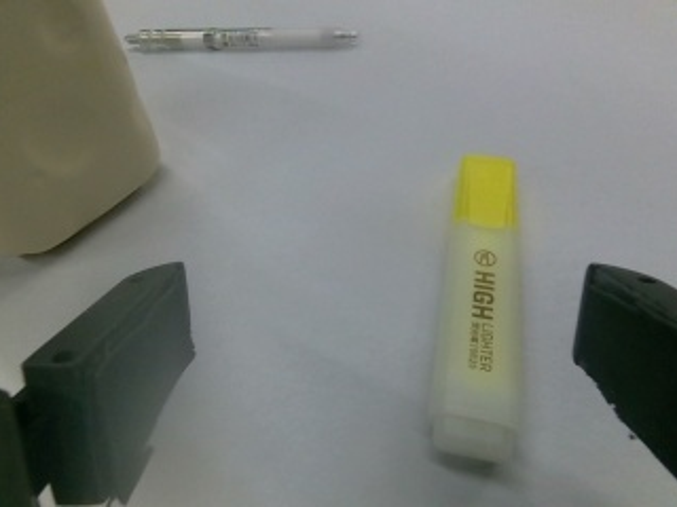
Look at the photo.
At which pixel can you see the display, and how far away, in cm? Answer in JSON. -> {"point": null, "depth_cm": null}
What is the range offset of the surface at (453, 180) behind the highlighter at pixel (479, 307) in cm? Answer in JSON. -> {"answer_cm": 5.6}
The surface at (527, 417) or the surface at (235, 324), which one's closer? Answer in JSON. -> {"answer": "surface at (527, 417)"}
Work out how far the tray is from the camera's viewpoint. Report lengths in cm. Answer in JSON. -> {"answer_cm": null}
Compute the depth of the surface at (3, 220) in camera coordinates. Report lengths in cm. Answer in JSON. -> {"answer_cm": 15.9}
